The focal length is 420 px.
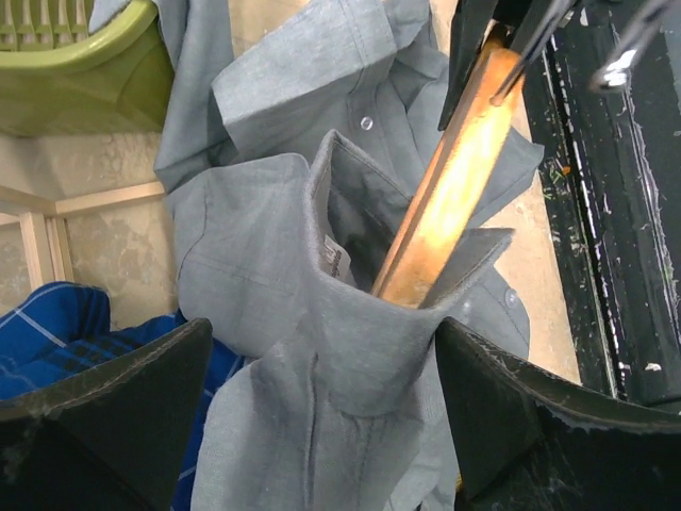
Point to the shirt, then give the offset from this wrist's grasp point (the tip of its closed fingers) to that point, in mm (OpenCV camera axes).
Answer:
(267,245), offset (-49, -35, 154)

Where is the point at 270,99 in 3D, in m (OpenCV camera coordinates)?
(-0.052, -0.112, 0.289)

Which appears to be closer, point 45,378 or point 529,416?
point 529,416

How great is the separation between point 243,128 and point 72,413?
0.257 meters

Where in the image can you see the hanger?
(458,181)

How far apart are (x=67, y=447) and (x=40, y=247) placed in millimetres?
352

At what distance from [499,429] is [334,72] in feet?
0.871

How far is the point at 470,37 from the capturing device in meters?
0.221

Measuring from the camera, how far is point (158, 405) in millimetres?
104

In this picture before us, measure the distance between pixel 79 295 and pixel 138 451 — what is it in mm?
313

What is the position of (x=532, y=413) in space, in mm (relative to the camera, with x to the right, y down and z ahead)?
(34, 28, 74)

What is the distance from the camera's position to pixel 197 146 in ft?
1.070

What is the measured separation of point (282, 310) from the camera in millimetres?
300

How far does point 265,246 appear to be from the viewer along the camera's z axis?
303 millimetres

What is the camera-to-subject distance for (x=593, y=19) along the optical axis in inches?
16.25

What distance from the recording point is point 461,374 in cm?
11.7

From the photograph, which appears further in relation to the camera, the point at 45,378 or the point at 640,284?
the point at 640,284

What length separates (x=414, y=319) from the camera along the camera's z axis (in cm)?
11.2

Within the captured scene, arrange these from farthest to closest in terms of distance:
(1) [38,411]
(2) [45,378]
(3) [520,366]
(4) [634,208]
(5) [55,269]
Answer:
(4) [634,208], (5) [55,269], (2) [45,378], (3) [520,366], (1) [38,411]
